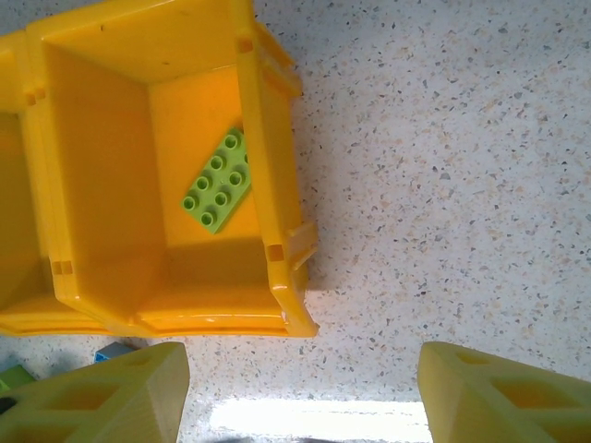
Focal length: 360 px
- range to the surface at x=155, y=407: 74 millimeters
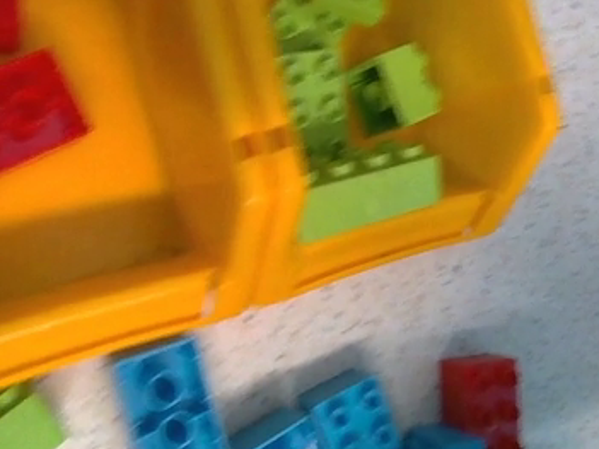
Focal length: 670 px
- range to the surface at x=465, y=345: 323 millimeters
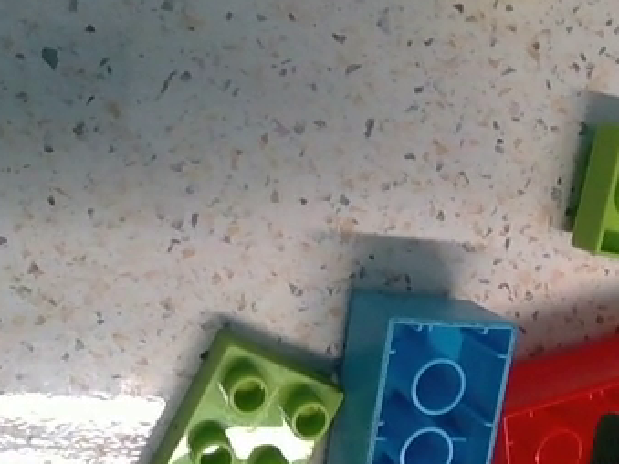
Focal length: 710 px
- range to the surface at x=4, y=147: 141 millimeters
